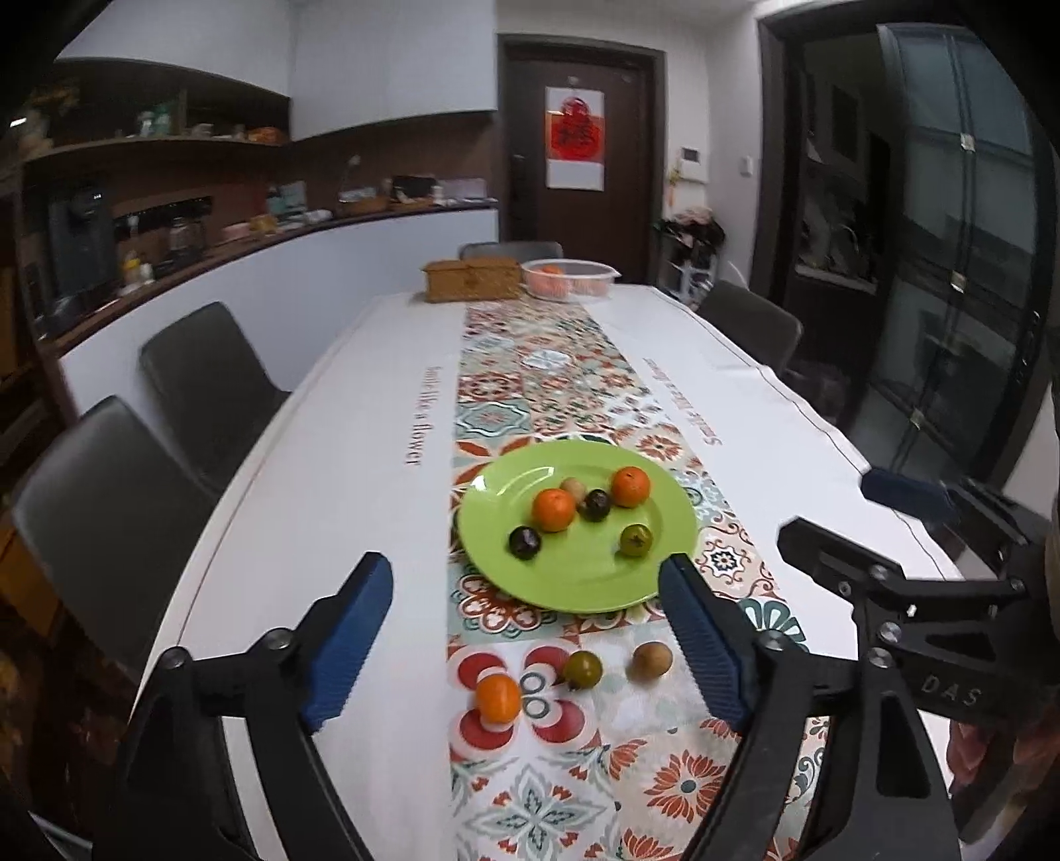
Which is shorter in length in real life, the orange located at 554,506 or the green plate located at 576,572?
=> the orange
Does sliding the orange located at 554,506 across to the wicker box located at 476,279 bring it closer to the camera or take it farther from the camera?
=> farther
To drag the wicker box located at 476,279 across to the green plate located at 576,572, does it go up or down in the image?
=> down
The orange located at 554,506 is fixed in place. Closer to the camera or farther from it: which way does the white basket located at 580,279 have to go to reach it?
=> closer
